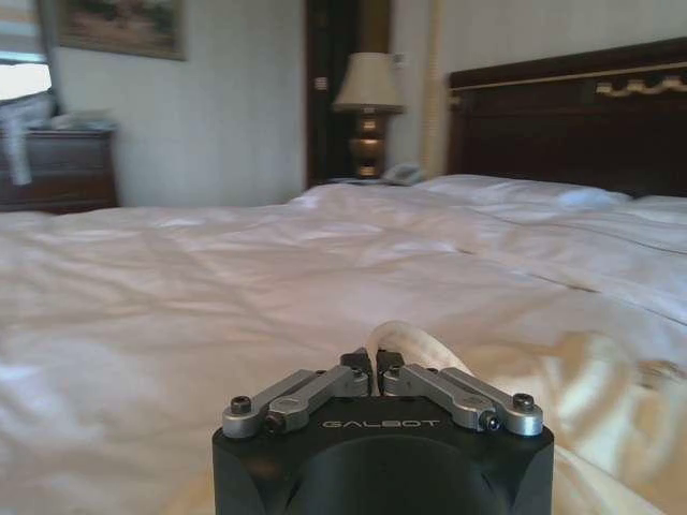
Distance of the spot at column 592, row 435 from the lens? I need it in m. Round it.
0.30 m
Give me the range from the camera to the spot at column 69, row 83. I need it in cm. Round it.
279 cm
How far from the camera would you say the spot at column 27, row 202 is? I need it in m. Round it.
2.42 m
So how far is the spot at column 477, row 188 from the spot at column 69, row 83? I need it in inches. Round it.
108 in
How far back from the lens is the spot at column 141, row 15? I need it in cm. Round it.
291 cm
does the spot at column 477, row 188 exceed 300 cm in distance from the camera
no
